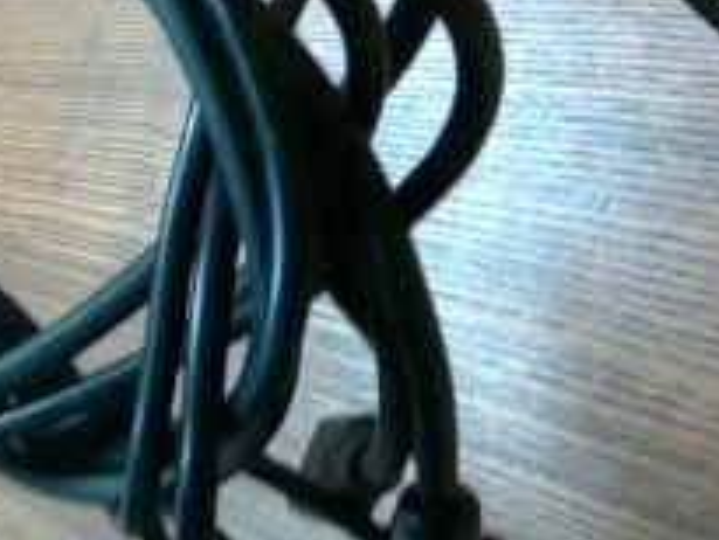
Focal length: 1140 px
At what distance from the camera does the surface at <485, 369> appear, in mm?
About 252 mm
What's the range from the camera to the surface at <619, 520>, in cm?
About 22.9 cm
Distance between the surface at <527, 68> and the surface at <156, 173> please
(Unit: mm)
About 120 mm
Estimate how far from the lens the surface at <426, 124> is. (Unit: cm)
About 27.0 cm
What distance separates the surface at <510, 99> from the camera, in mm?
About 258 mm
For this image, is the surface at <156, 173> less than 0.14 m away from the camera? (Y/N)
N
